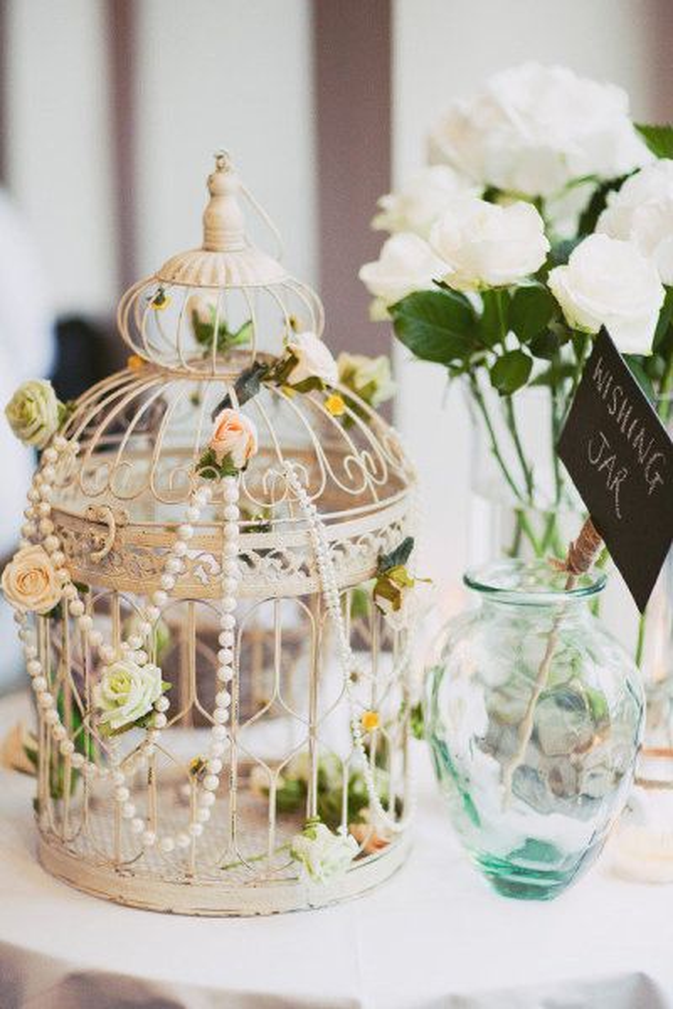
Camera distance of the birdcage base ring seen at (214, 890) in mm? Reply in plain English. Somewhere near 1131 millimeters.
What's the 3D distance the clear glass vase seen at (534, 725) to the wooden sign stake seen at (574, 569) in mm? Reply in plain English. Around 90 millimeters, point to point.
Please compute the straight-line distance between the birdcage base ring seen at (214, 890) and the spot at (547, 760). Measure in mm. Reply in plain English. The distance is about 201 millimeters.
